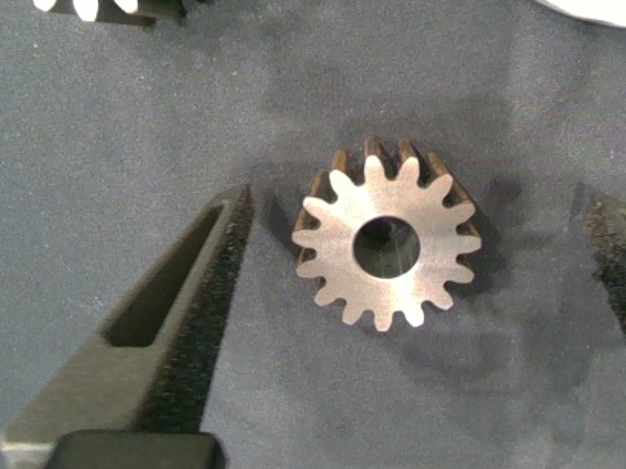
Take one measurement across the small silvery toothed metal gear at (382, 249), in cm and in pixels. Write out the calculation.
Actual size: about 4.6 cm
Opposite edges: (346, 323), (430, 154)
Apparent size = sqrt((430 - 346)^2 + (323 - 154)^2) = 189 px
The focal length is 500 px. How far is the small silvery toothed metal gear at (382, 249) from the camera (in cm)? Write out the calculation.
Depth = focal length * actual size / apparent size = 500 * 4.6 / 189 = 12.2 cm
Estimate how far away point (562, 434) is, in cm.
16.1
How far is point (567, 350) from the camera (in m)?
0.150
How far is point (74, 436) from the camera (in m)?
0.060
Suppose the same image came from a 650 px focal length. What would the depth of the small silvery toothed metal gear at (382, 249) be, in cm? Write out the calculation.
Depth = focal length * actual size / apparent size = 650 * 4.6 / 189 = 15.8 cm
